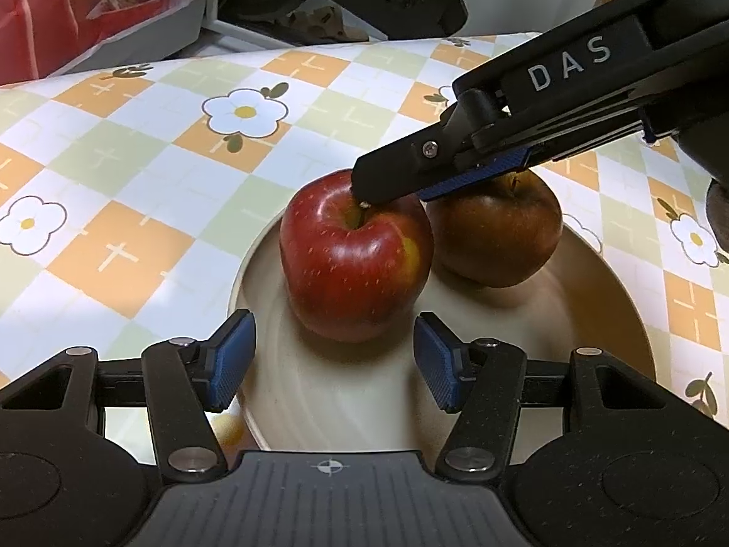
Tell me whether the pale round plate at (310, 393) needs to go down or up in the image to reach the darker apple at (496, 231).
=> Up.
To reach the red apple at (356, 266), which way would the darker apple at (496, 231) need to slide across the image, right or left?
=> Left.
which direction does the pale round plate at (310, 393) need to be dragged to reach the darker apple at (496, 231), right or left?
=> Right.
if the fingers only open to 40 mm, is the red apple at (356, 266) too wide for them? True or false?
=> True.
